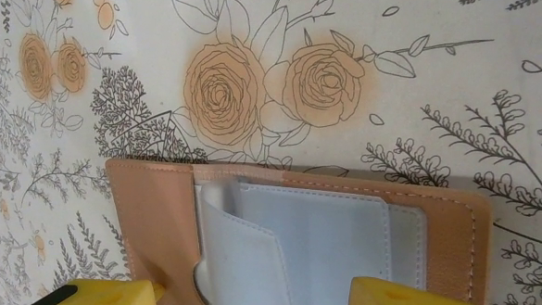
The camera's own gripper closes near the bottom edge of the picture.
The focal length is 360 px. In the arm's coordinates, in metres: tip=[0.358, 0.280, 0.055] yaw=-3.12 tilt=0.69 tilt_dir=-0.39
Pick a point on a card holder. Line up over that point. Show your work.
Card holder: at (148, 233)
Going straight down, the gripper lands at: (309, 252)
Error right in the image ≈ -0.087 m
Error up in the image ≈ -0.014 m (measured in the arm's xy plane; from this camera angle, the point appears above the landing spot)
Image right, in the arm's axes = (cos(yaw), sin(yaw)) = (cos(-3.12), sin(-3.12)) = (-1.000, -0.022)
Image up, in the arm's axes = (-sin(yaw), cos(yaw)) = (0.022, -1.000)
Move = error right × image right + error up × image up = -0.087 × (-1.000, -0.022) + (-0.014) × (0.022, -1.000) = (0.087, 0.016) m
Target = tip + move = (0.358, 0.280) + (0.087, 0.016) = (0.445, 0.296) m
Distance to move = √(0.087² + 0.016²) = 0.088 m
Already lined up (within 0.02 m)? 0.088 ≥ 0.02, so no
